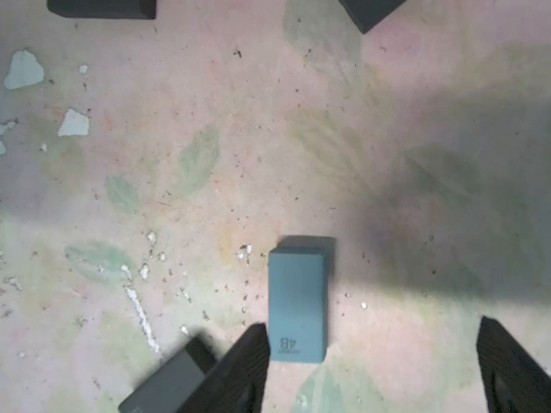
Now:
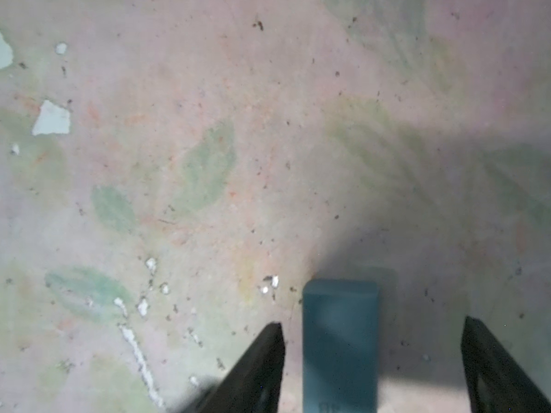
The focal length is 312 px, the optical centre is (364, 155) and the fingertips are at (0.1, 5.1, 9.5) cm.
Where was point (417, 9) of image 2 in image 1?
[355, 44]
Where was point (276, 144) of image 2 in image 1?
[250, 143]
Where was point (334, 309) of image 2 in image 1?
[293, 269]
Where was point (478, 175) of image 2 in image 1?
[401, 166]
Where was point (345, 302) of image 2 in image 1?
[302, 264]
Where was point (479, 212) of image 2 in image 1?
[402, 194]
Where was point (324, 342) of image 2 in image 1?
[285, 295]
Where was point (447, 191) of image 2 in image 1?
[378, 178]
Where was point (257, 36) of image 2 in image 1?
[237, 62]
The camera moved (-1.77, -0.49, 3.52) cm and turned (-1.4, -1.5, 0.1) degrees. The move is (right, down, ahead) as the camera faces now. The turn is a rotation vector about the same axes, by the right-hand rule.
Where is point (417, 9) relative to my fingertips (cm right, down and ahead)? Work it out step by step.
Same point in image 1: (355, 44)
Lens distortion: small
Corrected for the turn = (355, 44) rotated by (1.4, 1.5, -0.1) degrees = (363, 35)
Shift in x = 363 - 417 = -54 px
Pixels from centre = 363 - 364 = -1 px
Depth = (focal length × move right - pixels from centre × move ahead) / shift = (312 × (-1.77) - (-1) × 3.52) / (-54) = (-552.24 - (-3.52)) / (-54) = -548.72 / (-54) = 10.2 cm
Right of the camera ≈ 1.7 cm
Down from the camera ≈ -4.4 cm
From the fingertips = (right, down, depth) - fingertips = (1.7, -4.4, 10.2) - (0.1, 5.1, 9.5) = (1.6, -9.5, 0.7) cm
Between the fingers? no
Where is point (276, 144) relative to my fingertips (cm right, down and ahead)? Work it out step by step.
Same point in image 1: (250, 143)
Lens distortion: small
Corrected for the turn = (250, 143) rotated by (1.4, 1.5, -0.1) degrees = (259, 136)
Shift in x = 259 - 276 = -17 px
Pixels from centre = 259 - 364 = -105 px
Depth = (focal length × move right - pixels from centre × move ahead) / shift = (312 × (-1.77) - (-105) × 3.52) / (-17) = (-552.24 - (-369.6)) / (-17) = -182.64 / (-17) = 10.7 cm
Right of the camera = (x - centre x) × depth / focal length = (276 - 364) × 10.7 / 312 = -3.0 cm
Down from the camera = (y - centre y) × depth / focal length = (144 - 155) × 10.7 / 312 = -0.4 cm
From the fingertips = (right, down, depth) - fingertips = (-3.0, -0.4, 10.7) - (0.1, 5.1, 9.5) = (-3.1, -5.5, 1.2) cm
Between the fingers? no
